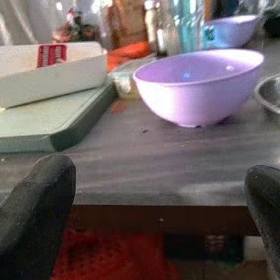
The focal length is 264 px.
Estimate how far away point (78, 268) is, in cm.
49.5
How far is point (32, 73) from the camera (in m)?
0.411
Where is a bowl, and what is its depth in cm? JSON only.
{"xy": [198, 84], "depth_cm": 23.4}
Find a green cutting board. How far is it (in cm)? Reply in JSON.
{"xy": [13, 123], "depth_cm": 36.9}
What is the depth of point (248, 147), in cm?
24.9
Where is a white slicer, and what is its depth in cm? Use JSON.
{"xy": [33, 64], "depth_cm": 44.8}
